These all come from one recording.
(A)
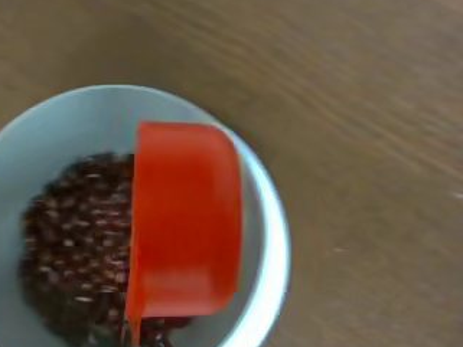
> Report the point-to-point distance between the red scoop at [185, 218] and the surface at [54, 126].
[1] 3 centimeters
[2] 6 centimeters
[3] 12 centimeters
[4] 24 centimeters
3
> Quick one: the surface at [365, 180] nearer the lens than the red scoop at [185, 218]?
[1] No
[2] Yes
1
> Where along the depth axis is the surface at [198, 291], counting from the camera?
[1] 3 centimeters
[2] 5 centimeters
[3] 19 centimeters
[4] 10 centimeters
4
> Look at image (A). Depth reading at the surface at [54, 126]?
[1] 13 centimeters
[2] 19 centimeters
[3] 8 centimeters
2
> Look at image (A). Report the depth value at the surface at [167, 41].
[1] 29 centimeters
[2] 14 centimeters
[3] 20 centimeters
1
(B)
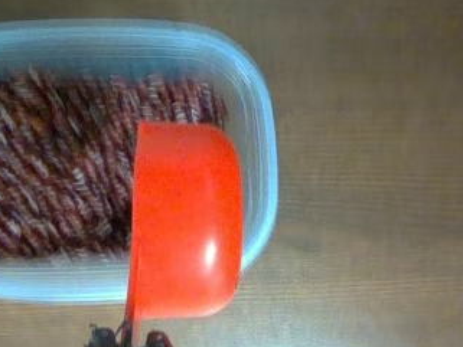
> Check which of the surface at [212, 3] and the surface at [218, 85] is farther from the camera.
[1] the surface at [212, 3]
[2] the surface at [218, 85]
1
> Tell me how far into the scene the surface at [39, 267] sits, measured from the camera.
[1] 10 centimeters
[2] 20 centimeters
2
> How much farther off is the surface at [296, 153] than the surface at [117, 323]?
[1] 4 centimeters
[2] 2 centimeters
1
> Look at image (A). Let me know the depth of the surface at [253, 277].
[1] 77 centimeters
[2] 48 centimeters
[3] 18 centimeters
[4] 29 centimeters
3
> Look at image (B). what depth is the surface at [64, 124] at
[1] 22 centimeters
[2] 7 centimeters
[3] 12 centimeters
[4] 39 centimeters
1
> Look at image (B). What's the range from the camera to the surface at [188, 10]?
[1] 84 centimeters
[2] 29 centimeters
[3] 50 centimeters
2
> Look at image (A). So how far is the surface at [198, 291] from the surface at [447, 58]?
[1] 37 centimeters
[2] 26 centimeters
2
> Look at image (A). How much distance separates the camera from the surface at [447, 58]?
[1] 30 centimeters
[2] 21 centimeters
1
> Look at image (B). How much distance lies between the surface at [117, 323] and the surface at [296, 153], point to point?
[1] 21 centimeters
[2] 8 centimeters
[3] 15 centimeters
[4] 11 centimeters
3
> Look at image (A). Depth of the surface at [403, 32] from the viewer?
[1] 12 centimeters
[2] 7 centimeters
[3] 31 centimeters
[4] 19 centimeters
3
